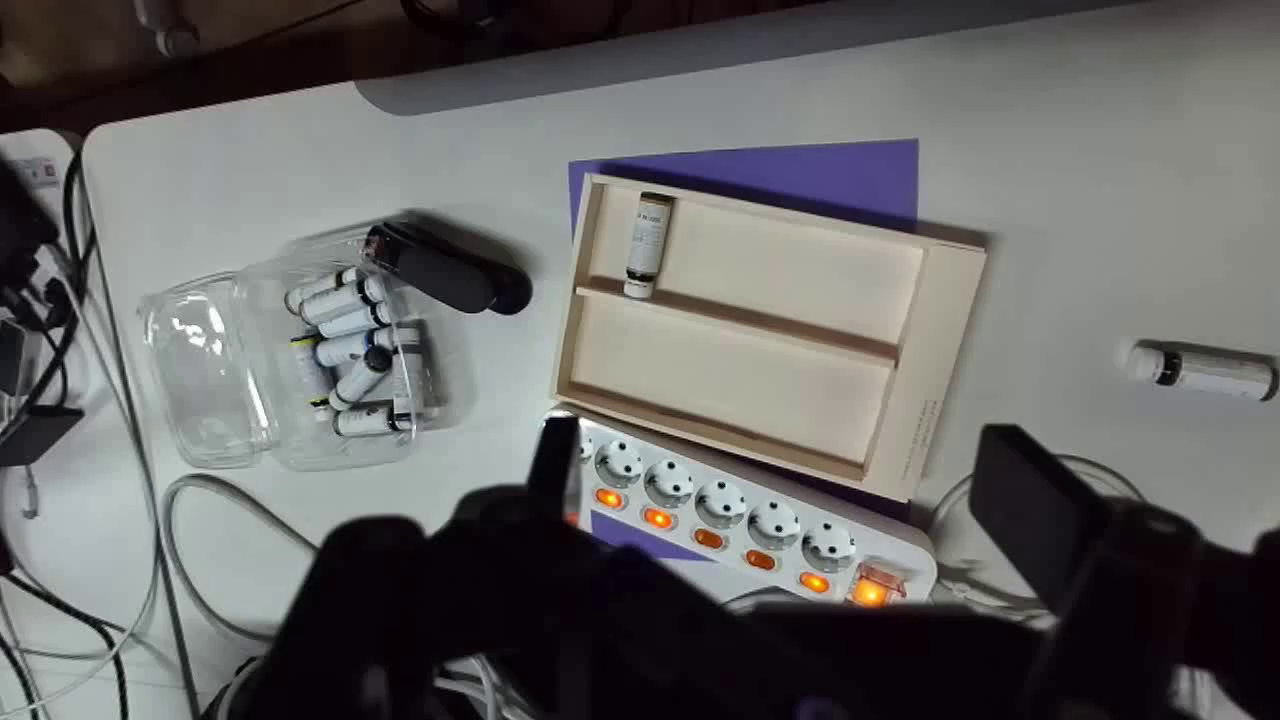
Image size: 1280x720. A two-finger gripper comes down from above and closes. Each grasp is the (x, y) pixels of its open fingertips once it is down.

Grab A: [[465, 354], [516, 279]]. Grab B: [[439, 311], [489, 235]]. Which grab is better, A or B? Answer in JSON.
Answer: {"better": "B", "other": "off_balance"}

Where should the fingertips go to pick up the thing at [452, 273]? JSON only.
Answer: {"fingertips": [[438, 310], [452, 223]]}

